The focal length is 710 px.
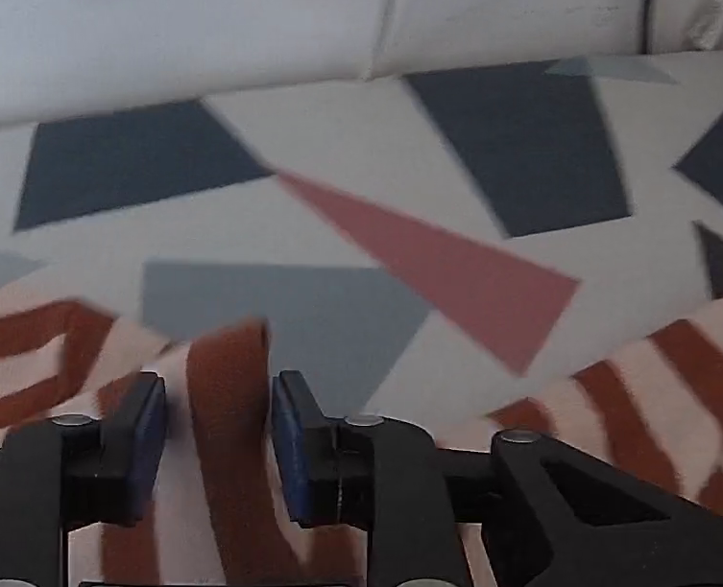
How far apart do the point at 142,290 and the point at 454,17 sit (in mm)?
213

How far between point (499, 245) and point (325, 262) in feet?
0.223

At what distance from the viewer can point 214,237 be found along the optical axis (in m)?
0.269

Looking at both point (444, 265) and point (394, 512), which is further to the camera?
point (444, 265)

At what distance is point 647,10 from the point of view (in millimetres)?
368

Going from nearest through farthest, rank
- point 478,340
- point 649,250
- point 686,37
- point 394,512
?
1. point 394,512
2. point 478,340
3. point 649,250
4. point 686,37

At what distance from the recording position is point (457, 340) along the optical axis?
24.4cm

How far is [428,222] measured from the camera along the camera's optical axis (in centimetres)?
28.1

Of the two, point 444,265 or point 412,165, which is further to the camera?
point 412,165

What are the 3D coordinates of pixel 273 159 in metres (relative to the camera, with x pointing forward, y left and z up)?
(0.301, 0.037, 0.057)

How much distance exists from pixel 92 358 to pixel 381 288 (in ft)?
0.337

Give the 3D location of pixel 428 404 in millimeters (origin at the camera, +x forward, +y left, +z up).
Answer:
(226, -22, -35)

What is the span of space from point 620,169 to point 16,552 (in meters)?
0.302

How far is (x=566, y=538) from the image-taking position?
0.071m

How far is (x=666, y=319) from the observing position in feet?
0.833

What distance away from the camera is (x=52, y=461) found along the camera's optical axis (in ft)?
0.264

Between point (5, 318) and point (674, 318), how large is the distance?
24.1 cm

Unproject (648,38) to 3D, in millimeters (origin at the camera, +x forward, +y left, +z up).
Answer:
(383, -176, 142)

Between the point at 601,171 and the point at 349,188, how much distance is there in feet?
0.380

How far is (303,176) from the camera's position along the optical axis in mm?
295

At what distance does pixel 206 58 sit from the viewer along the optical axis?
0.324 m

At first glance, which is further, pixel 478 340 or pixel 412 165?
pixel 412 165

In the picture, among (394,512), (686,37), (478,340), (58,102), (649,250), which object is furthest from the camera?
(686,37)
